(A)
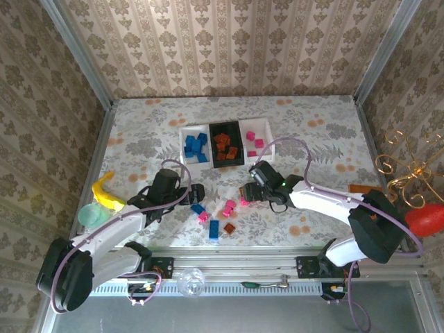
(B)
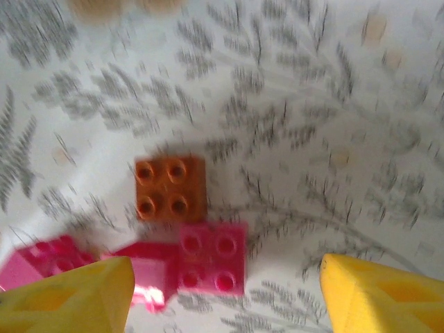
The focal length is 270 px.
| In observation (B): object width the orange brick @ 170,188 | 0.035 m |
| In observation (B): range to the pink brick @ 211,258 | 0.122 m |
